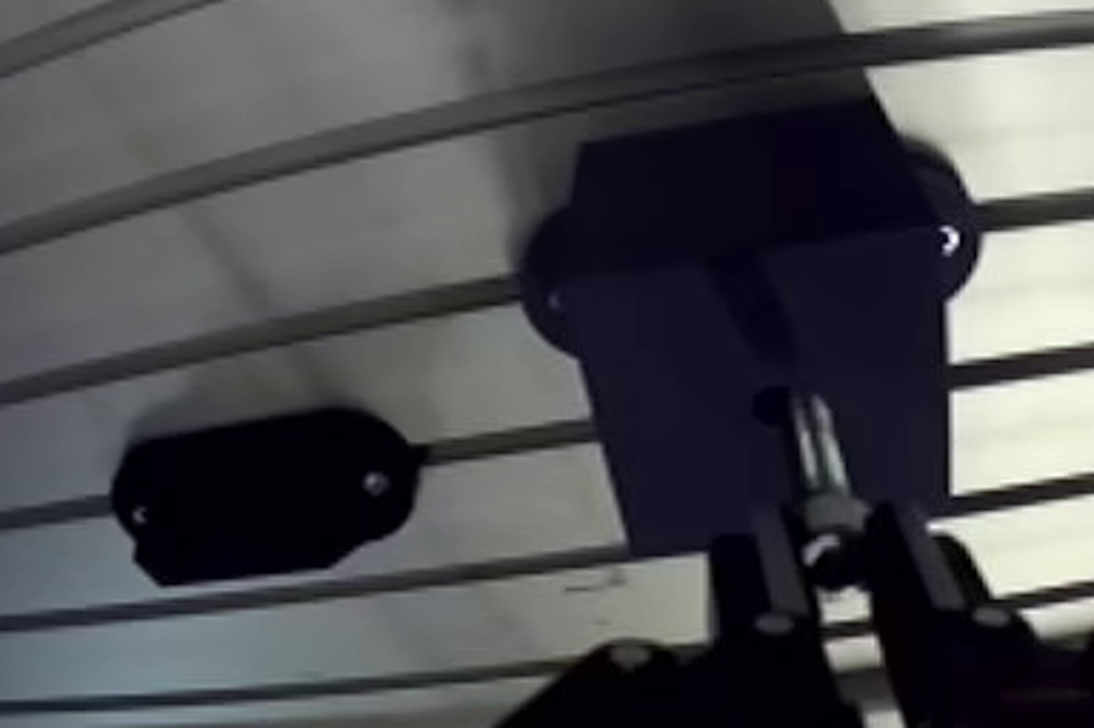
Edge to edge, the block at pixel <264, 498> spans 4.5 cm.
